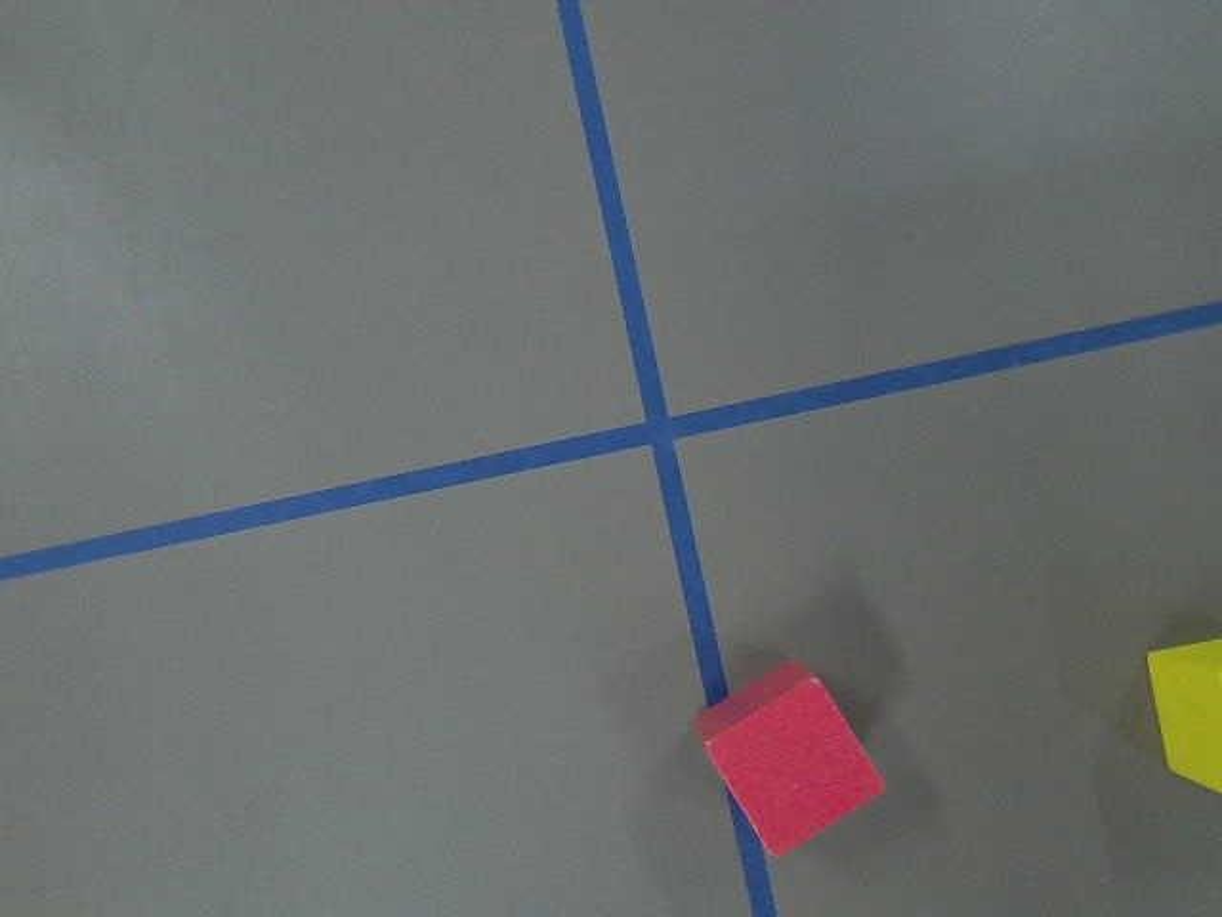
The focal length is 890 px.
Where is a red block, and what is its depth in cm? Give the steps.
Pixel: (783, 746)
Endpoints: (732, 790), (845, 722)
Apparent size = sqrt((845 - 732)^2 + (790 - 722)^2) = 132 px
Physical size ≈ 5.1 cm
Depth = focal length * physical size / apparent size = 890 * 5.1 / 132 = 34.4 cm
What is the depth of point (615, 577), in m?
0.388
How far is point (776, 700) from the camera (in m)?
0.341
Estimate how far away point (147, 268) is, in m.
0.397
